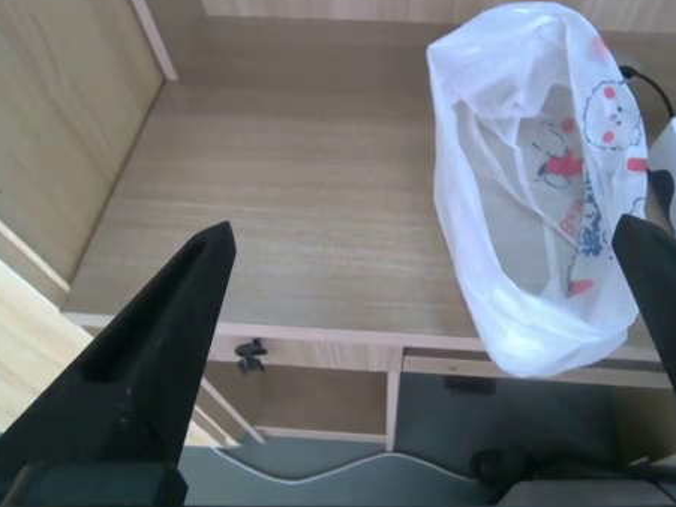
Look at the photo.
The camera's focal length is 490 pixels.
What's the distance to the spot at pixel <544, 315> from the camera position (centimetres)? Digits only.

34.9

Compared with the spot at pixel <35, 327>, is the spot at pixel <427, 447> farther from the camera? True or false?

true

Looking at this photo, would you say the spot at pixel <426, 68> is nearer to the camera than the spot at pixel <41, 329>? True or false?

false

How far off is the spot at pixel <150, 129> from whoever took this picture (centimetres)? Digits only.

59.9

